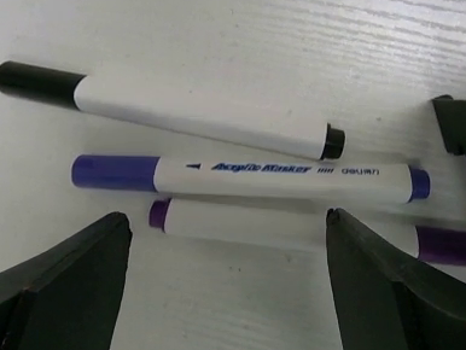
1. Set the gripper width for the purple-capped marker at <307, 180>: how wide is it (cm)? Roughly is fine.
1 centimetre
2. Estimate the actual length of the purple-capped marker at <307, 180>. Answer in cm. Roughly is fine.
12 centimetres
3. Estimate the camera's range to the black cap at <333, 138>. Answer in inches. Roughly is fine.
6 inches
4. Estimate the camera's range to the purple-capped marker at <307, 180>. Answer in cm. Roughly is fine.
16 centimetres
